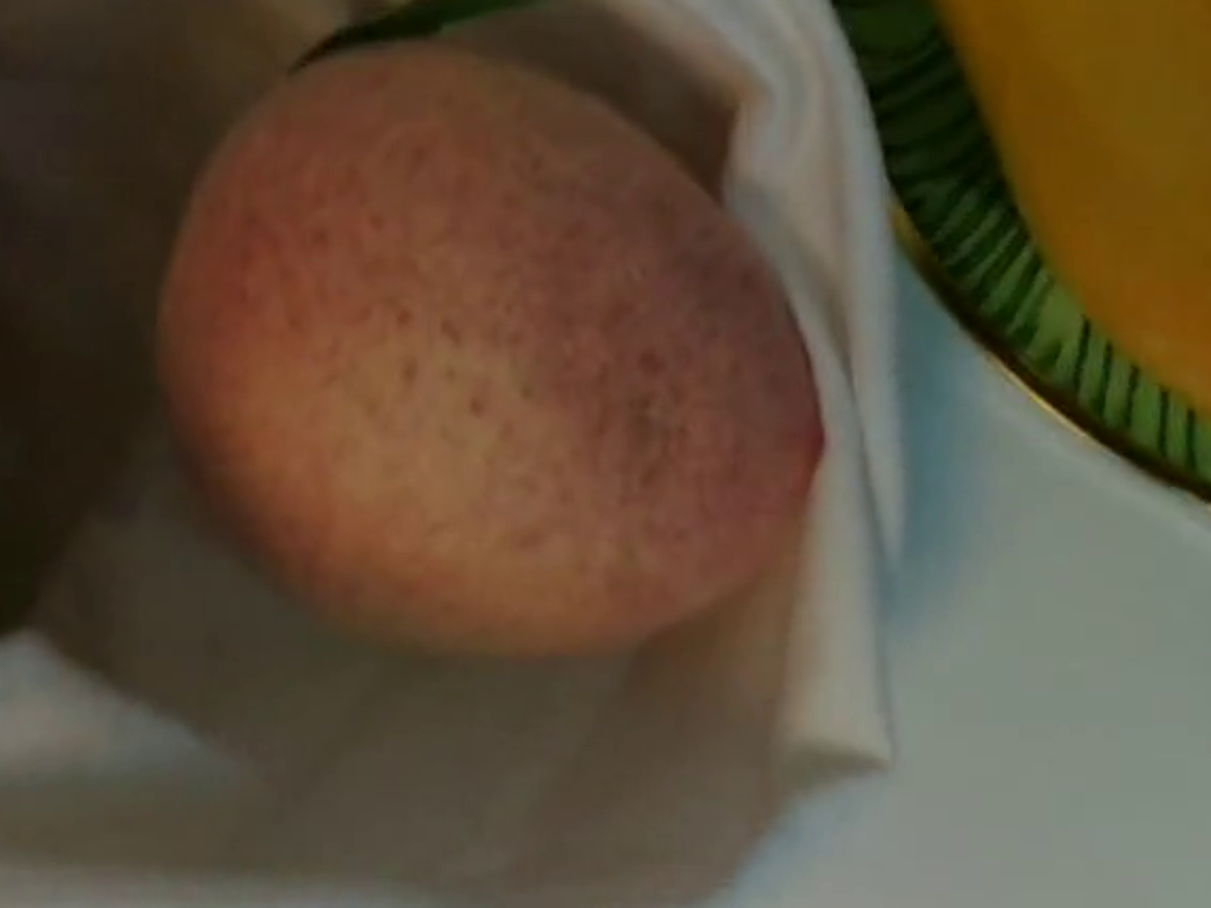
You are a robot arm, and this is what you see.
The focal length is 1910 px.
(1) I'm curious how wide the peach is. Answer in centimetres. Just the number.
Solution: 6.9
